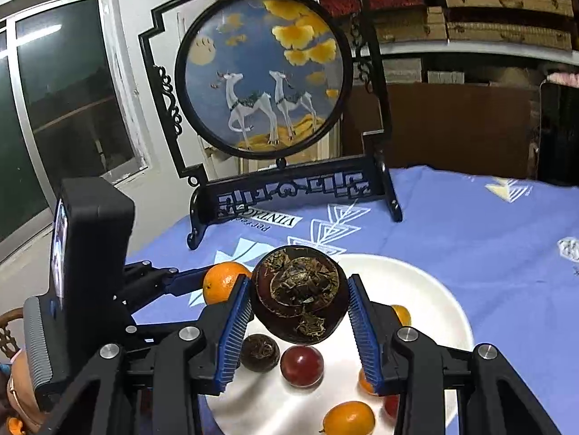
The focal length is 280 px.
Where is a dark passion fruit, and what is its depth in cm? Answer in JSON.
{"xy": [299, 297], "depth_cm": 10.3}
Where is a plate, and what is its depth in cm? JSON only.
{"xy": [274, 421], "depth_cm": 19.1}
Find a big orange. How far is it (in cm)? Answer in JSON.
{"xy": [219, 281], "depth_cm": 19.7}
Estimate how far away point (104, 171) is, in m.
1.14
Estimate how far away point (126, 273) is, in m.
0.18
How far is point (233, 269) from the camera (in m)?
0.20
